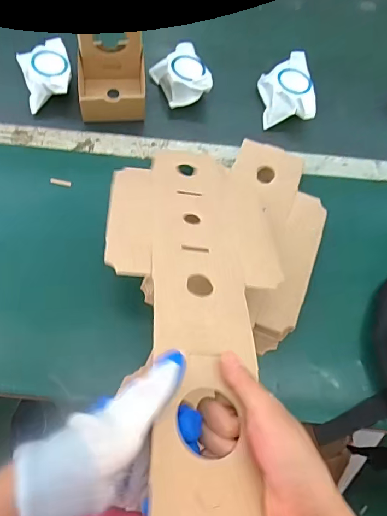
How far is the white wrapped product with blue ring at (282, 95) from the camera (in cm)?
68.7
